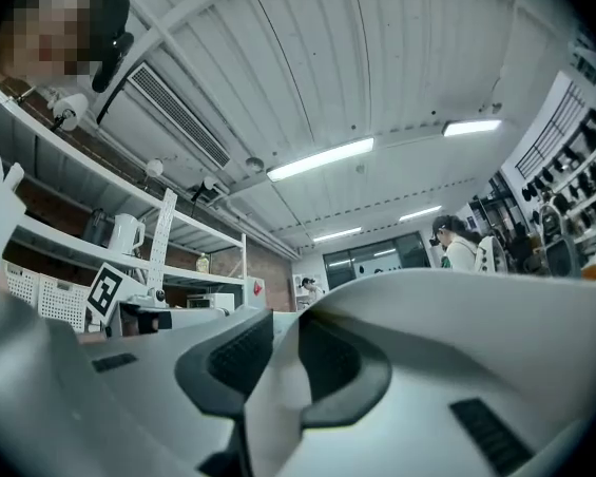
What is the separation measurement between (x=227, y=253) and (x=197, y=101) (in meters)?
2.160

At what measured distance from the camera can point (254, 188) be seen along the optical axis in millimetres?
2106

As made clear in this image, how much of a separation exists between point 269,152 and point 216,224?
4.639ft

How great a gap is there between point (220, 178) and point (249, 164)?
0.894 m

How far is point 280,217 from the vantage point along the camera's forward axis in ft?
11.414

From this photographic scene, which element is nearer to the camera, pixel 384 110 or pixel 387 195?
pixel 384 110

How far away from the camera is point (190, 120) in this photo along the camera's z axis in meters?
1.024

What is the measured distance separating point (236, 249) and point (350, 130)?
2.606 metres

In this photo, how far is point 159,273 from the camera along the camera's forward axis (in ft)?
2.548

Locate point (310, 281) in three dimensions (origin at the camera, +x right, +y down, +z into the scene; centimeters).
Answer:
(26.3, 87.4, 319.6)

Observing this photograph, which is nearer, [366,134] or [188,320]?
[188,320]

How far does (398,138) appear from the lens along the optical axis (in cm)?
163.4

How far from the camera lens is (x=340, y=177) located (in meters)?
2.502

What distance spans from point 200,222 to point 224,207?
404 mm

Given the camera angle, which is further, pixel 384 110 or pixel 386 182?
pixel 386 182

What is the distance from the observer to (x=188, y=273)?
1.001 meters

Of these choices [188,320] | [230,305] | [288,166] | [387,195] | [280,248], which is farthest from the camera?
[280,248]

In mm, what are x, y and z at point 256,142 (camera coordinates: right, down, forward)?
(-479, -1140, 1667)

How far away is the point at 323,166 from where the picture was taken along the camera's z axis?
2212 mm

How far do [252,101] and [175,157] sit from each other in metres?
0.957

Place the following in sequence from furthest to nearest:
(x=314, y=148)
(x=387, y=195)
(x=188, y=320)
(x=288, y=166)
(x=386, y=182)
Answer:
(x=387, y=195), (x=386, y=182), (x=314, y=148), (x=288, y=166), (x=188, y=320)

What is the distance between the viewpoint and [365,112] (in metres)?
1.440

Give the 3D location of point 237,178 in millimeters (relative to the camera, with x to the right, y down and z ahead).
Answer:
(-889, -889, 2165)
